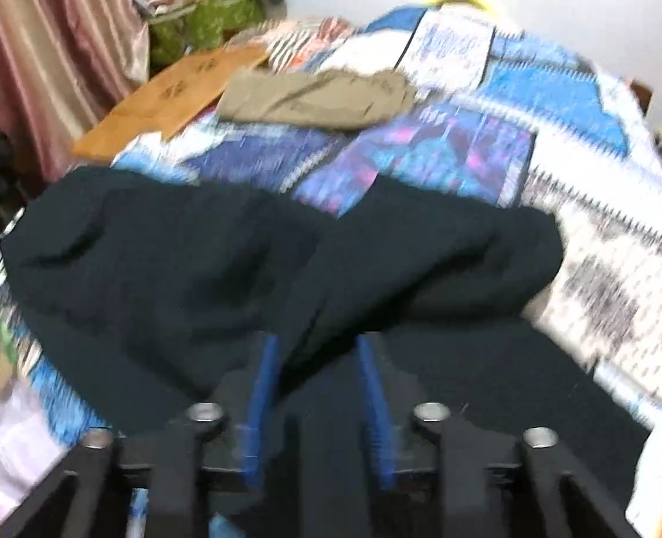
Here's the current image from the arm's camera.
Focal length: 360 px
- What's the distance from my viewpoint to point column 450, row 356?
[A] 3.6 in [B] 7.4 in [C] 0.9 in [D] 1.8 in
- B
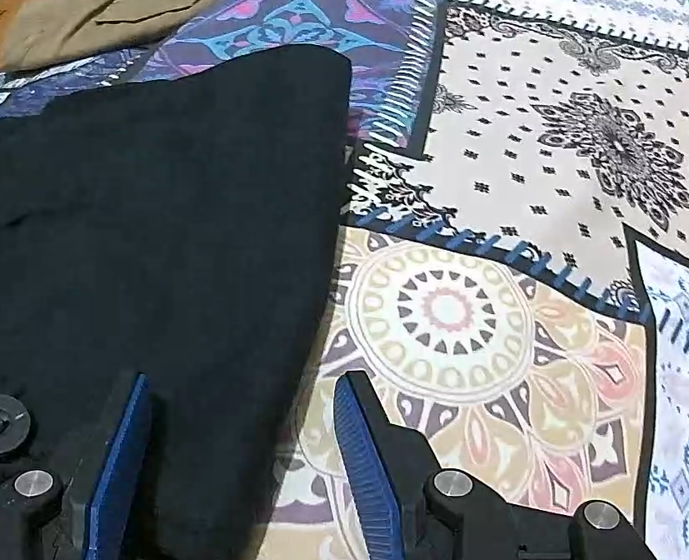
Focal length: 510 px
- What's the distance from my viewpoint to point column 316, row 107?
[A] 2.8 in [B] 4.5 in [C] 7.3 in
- C
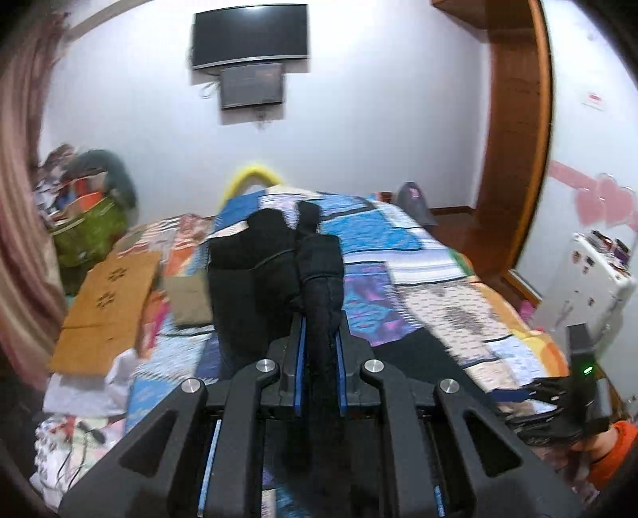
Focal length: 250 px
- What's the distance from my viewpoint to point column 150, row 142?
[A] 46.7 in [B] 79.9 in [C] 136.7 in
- A
